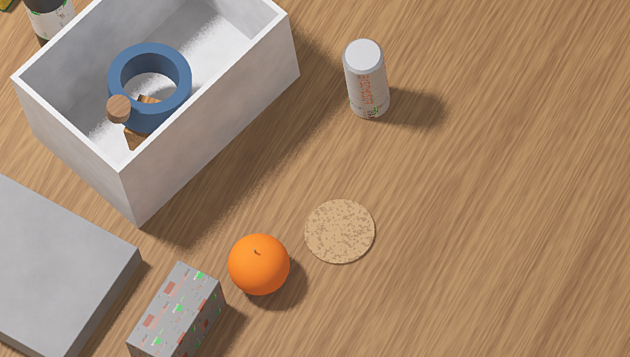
<question>What distance is the cylinder at pixel (118,108) from the camera at? Report lengths in meters. Round it.</question>
<answer>3.6 meters</answer>
<question>Given 1.8 meters, is the can at pixel (366,77) nearer the camera than that?</question>
<answer>No</answer>
<question>Compute the norm of the vector from the spot at pixel (73,247) to the spot at pixel (341,110). Report lengths in meters. Round it.</question>
<answer>0.4 meters</answer>
<question>Any idea how far the coaster at pixel (339,231) is from the can at pixel (366,77)? Report lengths in meters. Round it.</question>
<answer>0.2 meters</answer>
<question>How far from the camera would you say the spot at pixel (341,110) is? Report lengths in meters. Round it.</question>
<answer>3.7 meters</answer>
<question>Estimate how far the spot at pixel (92,349) lies from the cylinder at pixel (118,108) in the physical scene. Report lengths in meters. Round it.</question>
<answer>0.3 meters</answer>
<question>Distance of the coaster at pixel (339,231) from the lens? Report lengths in meters. Round it.</question>
<answer>3.6 meters</answer>
